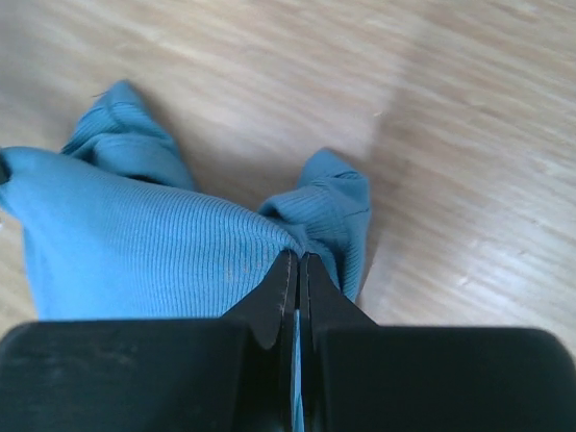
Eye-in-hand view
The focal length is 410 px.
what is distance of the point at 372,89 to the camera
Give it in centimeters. 16.5 cm
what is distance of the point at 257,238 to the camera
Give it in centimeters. 15.1 cm
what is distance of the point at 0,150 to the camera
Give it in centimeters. 19.3 cm
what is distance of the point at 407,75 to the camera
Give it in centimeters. 15.9 cm
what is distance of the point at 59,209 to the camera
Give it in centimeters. 17.8 cm
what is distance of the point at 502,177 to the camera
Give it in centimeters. 15.6 cm
